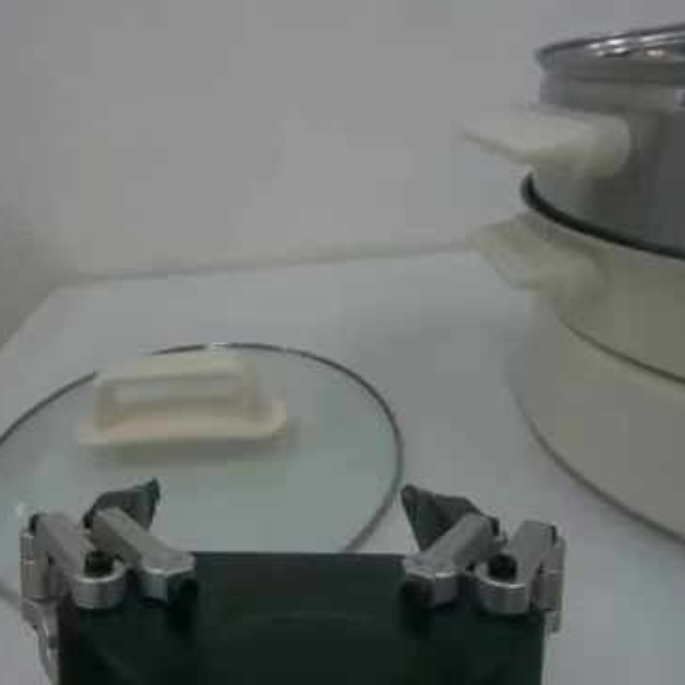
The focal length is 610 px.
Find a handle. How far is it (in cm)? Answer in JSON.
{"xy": [192, 414], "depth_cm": 40.1}
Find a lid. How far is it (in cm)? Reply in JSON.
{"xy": [259, 429], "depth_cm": 38.4}
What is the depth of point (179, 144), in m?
0.644
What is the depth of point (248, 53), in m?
0.598
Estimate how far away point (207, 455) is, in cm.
40.5
